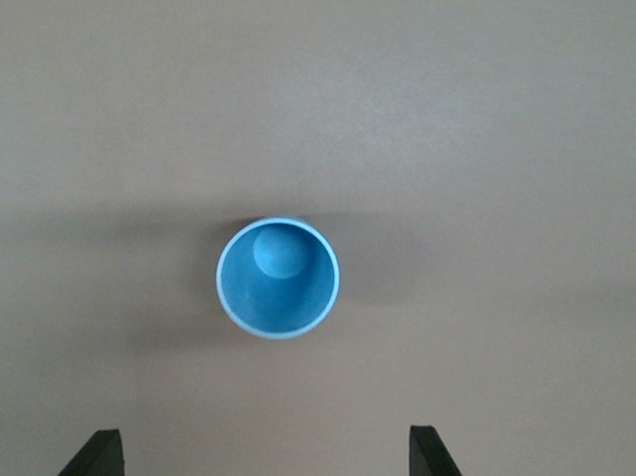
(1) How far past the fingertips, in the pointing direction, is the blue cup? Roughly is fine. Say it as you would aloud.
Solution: Two hundred forty-two millimetres.
